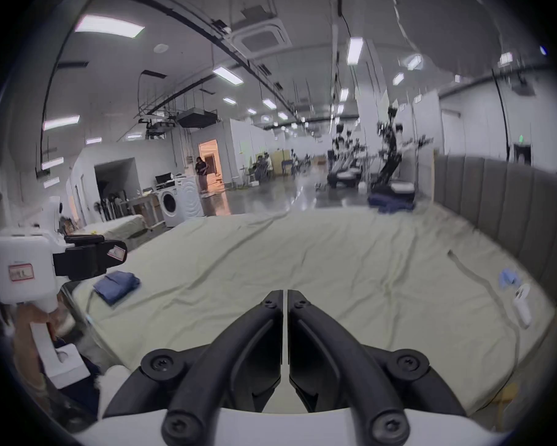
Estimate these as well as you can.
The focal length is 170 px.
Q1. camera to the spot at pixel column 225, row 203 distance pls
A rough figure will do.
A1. 4.6 m.

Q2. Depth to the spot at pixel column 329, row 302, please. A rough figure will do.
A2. 0.4 m.

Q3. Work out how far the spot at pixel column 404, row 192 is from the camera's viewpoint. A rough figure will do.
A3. 2.1 m.

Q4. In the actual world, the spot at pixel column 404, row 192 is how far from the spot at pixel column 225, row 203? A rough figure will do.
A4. 4.1 m.

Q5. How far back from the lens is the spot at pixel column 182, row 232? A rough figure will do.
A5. 1.1 m.

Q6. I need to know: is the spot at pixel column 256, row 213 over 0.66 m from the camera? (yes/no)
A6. Yes.

